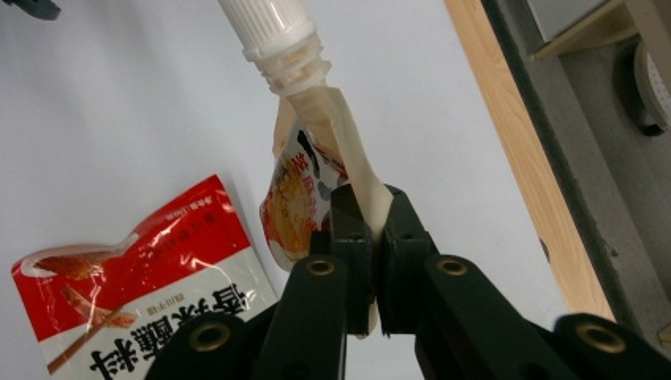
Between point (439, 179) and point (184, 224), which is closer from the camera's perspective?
point (184, 224)

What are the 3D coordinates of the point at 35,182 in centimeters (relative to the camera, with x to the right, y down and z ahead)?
(-22.7, -0.5, 25.9)

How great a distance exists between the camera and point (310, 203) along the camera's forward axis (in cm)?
12.7

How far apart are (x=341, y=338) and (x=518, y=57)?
1.57 m

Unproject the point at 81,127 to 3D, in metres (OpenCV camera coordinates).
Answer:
(-0.205, -0.050, 0.276)

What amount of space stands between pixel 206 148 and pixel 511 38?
1444 millimetres

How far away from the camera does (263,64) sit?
83 millimetres

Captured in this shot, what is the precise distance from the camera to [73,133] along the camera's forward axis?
274mm

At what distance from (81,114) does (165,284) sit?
156 millimetres

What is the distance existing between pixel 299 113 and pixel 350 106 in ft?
0.91

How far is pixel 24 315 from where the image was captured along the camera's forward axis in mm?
239

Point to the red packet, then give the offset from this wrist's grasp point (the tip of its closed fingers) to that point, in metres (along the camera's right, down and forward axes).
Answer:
[149,269], offset (-0.145, 0.053, 0.139)

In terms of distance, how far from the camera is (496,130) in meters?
0.44

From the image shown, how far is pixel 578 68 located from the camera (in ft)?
4.69

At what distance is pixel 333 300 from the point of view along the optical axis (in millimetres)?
60

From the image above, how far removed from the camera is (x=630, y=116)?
57.39 inches

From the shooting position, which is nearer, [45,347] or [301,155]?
[301,155]

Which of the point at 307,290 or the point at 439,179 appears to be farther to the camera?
the point at 439,179
